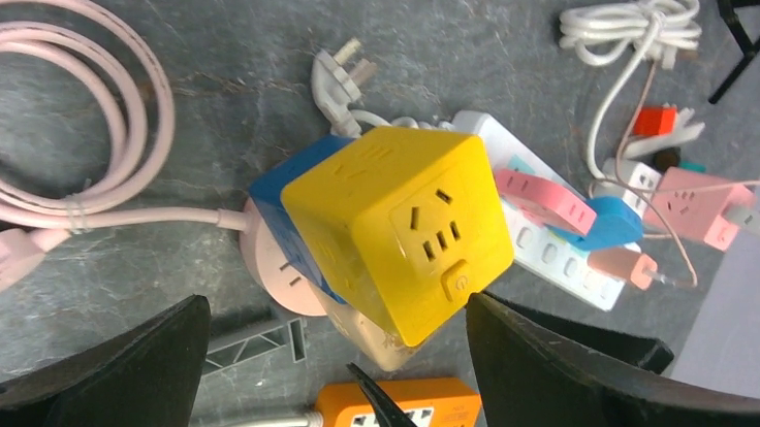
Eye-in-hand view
If this were one lens of a stereo pair, which would show the larger disparity between left and right images: the yellow cube adapter or the white power strip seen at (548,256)? Answer in JSON.
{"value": "the yellow cube adapter"}
If the arm swaps the places of the grey bracket and the yellow cube adapter, which way does the yellow cube adapter travel in the image, right or left? Answer in JSON.
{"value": "left"}
If the arm drove the camera straight at either of the white power strip or the yellow cube adapter at the same speed, which would leave less time to stop before impact? Answer in JSON.
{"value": "the yellow cube adapter"}
To pass between the yellow cube adapter and the grey bracket without going around either, which side of the grey bracket should the fingers skim past, left or right? Answer in JSON.
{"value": "right"}
Which direction of camera yaw, right or left, would take the white power strip farther from the middle of the image? Answer in JSON.
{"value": "left"}
